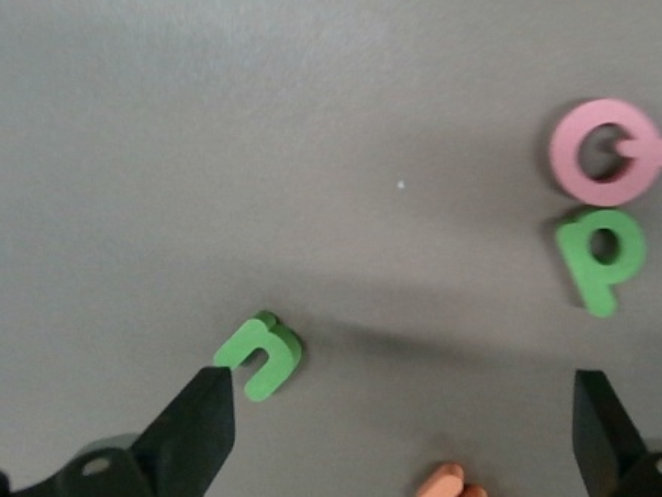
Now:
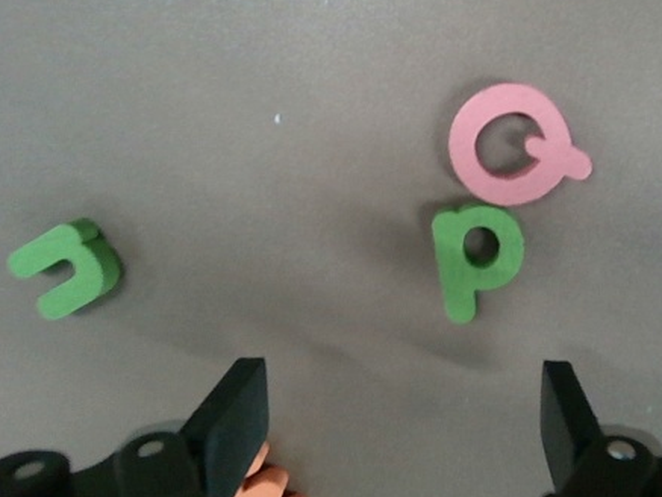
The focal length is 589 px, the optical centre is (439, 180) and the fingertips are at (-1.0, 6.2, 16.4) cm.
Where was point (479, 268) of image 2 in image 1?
[608, 265]
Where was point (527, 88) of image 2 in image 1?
[608, 101]
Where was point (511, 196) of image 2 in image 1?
[618, 195]
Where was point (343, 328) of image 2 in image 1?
[500, 347]
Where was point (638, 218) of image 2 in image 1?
out of view
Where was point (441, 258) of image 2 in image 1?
[572, 264]
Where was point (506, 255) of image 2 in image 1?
[629, 247]
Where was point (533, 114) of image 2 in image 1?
[620, 121]
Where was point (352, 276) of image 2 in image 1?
[496, 300]
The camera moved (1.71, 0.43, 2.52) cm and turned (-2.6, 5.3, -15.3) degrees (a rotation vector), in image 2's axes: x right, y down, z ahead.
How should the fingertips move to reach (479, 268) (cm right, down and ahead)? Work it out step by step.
In image 1: (608, 265)
Lens distortion: small
Without the rotation = (608, 265) rotated by (2.6, -5.3, 15.3) degrees = (526, 270)
Parallax in x = 526 - 479 = 47 px
Pixels from centre = 526 - 439 = 87 px
Depth = (focal length · move right - pixels from centre · move ahead) / parallax = (589 · 1.71 - 87 · 2.52) / 47 = (1007.19 - 219.24) / 47 = 787.95 / 47 = 16.8 cm
Right of the camera = (x - centre x) · depth / focal length = (479 - 439) · 16.8 / 589 = 1.1 cm
Down from the camera = (y - centre y) · depth / focal length = (268 - 180) · 16.8 / 589 = 2.5 cm
Offset = (right, down, depth) - fingertips = (1.1, 2.5, 16.8) - (-1.0, 6.2, 16.4) = (2.1, -3.7, 0.4) cm
Between the fingers? no
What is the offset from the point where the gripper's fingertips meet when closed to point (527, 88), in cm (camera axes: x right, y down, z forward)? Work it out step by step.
In image 1: (608, 101)
Lens distortion: small
Without the rotation = (608, 101) rotated by (2.6, -5.3, 15.3) degrees = (570, 116)
Parallax in x = 570 - 527 = 43 px
Pixels from centre = 570 - 439 = 131 px
Depth = (focal length · move right - pixels from centre · move ahead) / parallax = (589 · 1.71 - 131 · 2.52) / 43 = (1007.19 - 330.12) / 43 = 677.07 / 43 = 15.7 cm
Right of the camera = (x - centre x) · depth / focal length = (527 - 439) · 15.7 / 589 = 2.3 cm
Down from the camera = (y - centre y) · depth / focal length = (88 - 180) · 15.7 / 589 = -2.5 cm
Offset = (right, down, depth) - fingertips = (2.3, -2.5, 15.7) - (-1.0, 6.2, 16.4) = (3.3, -8.7, -0.7) cm
Between the fingers? no
